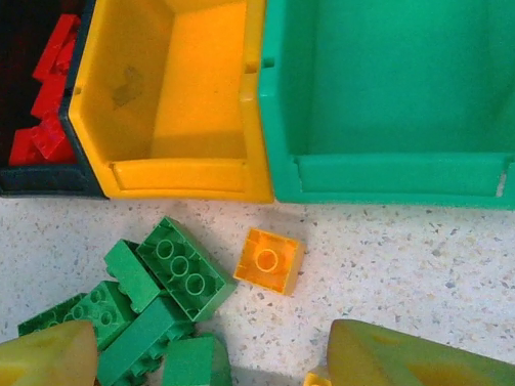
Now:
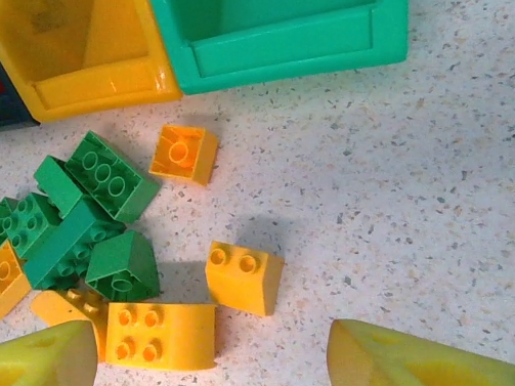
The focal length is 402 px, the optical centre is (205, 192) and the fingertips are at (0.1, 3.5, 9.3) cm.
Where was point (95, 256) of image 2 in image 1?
[170, 357]
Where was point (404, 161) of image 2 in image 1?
out of view
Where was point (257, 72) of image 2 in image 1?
[364, 196]
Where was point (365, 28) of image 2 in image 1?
[493, 174]
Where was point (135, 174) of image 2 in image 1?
[217, 275]
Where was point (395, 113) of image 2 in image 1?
[507, 251]
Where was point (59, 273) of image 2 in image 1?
[133, 375]
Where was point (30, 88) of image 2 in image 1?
[106, 168]
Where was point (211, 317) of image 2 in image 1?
out of view
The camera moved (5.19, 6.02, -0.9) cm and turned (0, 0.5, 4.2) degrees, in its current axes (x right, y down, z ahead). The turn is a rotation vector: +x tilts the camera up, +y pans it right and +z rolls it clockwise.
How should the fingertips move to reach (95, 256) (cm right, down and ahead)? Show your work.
Same point in image 1: (170, 357)
Lens distortion: small
Corrected for the turn = (170, 357) rotated by (0, -0.5, -4.2) degrees = (179, 359)
Disparity in y = 359 - 256 = 103 px
Pixels from centre = 359 - 192 = 167 px
Depth = (focal length * move down - pixels from centre * move ahead) / disparity = (402 * 6.02 - 167 * (-0.9)) / 103 = (2420.04 - (-150.3)) / 103 = 2570.34 / 103 = 25.0 cm
Right of the camera = (x - centre x) * depth / focal length = (95 - 205) * 25.0 / 402 = -6.8 cm
Down from the camera = (y - centre y) * depth / focal length = (256 - 192) * 25.0 / 402 = 4.0 cm
Offset = (right, down, depth) - fingertips = (-6.8, 4.0, 25.0) - (0.1, 3.5, 9.3) = (-6.9, 0.5, 15.7) cm
Between the fingers? no
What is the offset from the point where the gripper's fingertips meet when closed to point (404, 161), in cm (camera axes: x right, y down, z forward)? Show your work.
Same point in image 1: out of view, so can't triangulate
Depth ~ 20.2 cm
Right of the camera = (x - centre x) * depth / focal length = (404 - 205) * 20.2 / 402 = 10.0 cm
Down from the camera = (y - centre y) * depth / focal length = (161 - 192) * 20.2 / 402 = -1.6 cm
Offset = (right, down, depth) - fingertips = (10.0, -1.6, 20.2) - (0.1, 3.5, 9.3) = (9.9, -5.1, 10.9) cm
Between the fingers? no
